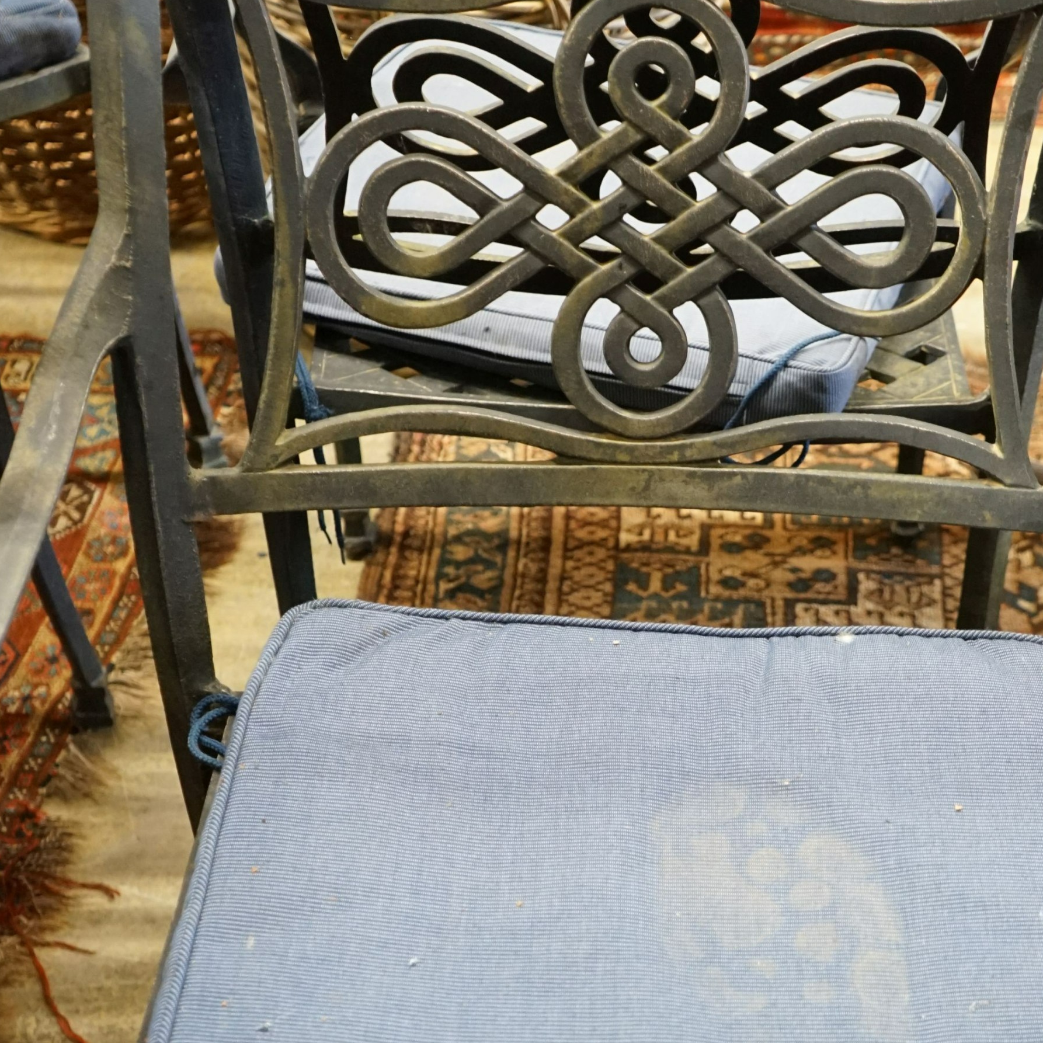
Tell me the distance from the viewpoint to the celtic knot metalwork panel at pixel (650, 187).
A) 2520 millimeters
B) 1198 millimeters
C) 5302 millimeters
Answer: B
Estimate the camera's range to the blue seat cushion at pixel (665, 1003).
A) 1105 millimeters
B) 579 millimeters
Answer: A
What's the straight distance from the celtic knot metalwork panel at pixel (650, 187) over to the blue seat cushion at pixel (665, 1003)?
A) 274 millimeters
B) 124 millimeters
C) 184 millimeters
D) 408 millimeters
Answer: D
